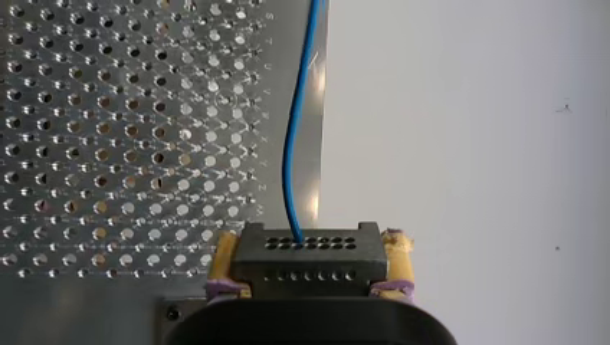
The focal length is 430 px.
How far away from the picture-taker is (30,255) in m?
0.326

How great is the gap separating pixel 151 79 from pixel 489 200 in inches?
38.59

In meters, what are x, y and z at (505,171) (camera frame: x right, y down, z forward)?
(0.514, -0.033, 1.124)

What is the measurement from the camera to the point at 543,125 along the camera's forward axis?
1.150m

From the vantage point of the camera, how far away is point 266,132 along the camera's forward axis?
0.365 meters

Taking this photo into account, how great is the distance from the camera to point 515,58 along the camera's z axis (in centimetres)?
111.2

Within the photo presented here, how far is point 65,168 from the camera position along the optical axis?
1.081 feet

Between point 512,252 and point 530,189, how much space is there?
173mm

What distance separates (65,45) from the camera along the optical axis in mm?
326

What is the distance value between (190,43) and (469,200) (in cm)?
91.7

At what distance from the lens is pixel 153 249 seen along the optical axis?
34.6 centimetres

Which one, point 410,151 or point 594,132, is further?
point 594,132

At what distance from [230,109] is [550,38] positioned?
3.599 ft

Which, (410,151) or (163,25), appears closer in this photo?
(163,25)

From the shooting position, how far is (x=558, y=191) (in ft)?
3.833

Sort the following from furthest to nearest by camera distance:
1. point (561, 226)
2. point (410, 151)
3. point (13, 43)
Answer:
point (561, 226)
point (410, 151)
point (13, 43)

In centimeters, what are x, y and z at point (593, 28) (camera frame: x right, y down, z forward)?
(77.7, -42.5, 117.2)
